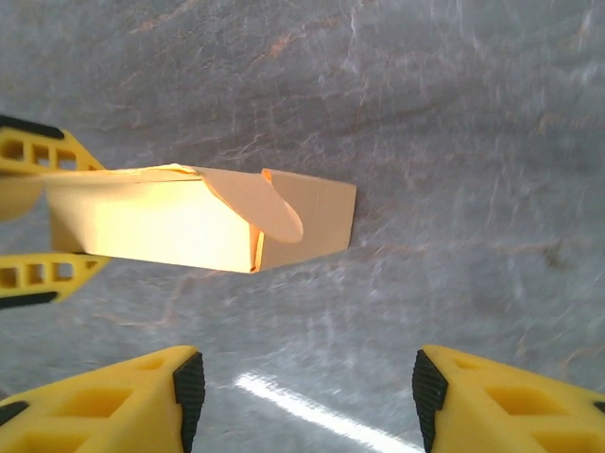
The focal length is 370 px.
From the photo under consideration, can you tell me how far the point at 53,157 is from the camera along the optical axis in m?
0.19

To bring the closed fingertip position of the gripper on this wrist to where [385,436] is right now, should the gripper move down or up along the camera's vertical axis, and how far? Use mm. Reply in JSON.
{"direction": "down", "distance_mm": 89}

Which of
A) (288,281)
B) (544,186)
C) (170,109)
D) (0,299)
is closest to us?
(0,299)

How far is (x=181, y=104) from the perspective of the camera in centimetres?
32.6

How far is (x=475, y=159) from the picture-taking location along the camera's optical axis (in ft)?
0.70

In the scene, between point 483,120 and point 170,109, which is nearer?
point 483,120

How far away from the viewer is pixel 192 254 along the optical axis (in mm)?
163

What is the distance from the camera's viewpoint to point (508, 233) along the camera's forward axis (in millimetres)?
200

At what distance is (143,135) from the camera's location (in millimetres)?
342

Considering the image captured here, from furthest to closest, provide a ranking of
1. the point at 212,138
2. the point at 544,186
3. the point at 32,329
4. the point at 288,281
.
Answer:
the point at 32,329
the point at 212,138
the point at 288,281
the point at 544,186

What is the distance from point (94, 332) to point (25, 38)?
39.5cm

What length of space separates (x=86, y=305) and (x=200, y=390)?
312mm

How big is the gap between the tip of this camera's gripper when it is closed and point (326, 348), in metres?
0.15

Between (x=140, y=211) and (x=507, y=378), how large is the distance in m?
0.16

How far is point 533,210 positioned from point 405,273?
0.08 m

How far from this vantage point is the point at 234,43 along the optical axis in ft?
1.01

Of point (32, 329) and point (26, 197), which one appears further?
point (32, 329)

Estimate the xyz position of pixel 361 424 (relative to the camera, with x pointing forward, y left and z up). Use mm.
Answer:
(221, -33, -121)

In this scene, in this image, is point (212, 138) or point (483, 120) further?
point (212, 138)

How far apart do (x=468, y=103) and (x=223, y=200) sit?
166 mm

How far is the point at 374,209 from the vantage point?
0.772ft

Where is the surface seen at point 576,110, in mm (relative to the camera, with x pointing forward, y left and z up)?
(193, -143, 60)

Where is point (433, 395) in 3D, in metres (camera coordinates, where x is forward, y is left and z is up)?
(0.080, -0.028, -0.038)

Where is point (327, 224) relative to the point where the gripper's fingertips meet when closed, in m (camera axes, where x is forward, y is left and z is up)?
(0.114, -0.011, 0.035)

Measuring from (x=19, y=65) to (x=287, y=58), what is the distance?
1.320 feet

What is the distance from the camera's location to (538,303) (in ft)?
0.62

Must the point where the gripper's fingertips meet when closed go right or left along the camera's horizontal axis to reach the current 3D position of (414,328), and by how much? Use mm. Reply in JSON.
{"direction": "right", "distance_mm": 63}
